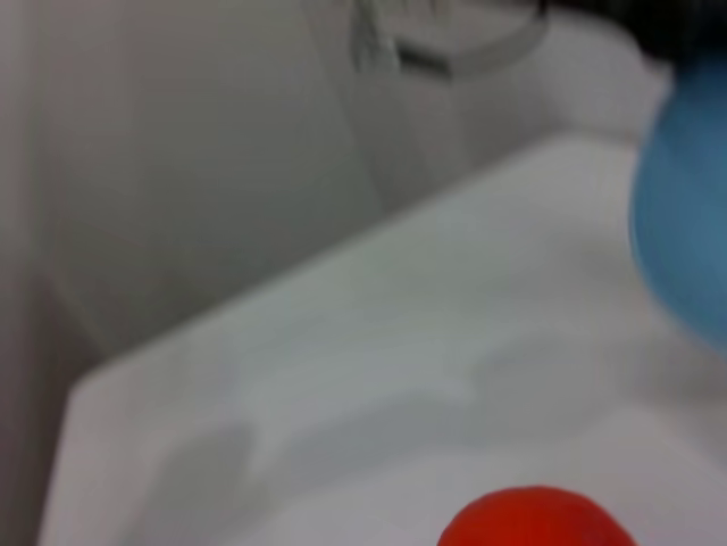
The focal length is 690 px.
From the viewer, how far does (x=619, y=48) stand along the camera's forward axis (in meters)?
0.637

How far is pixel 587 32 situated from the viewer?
0.663m

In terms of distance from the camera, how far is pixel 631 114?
66.5 cm

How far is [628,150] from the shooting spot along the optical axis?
69.7 cm

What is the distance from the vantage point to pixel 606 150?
72.3 centimetres

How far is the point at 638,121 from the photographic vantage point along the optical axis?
2.165 ft

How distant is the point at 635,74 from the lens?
0.633 meters
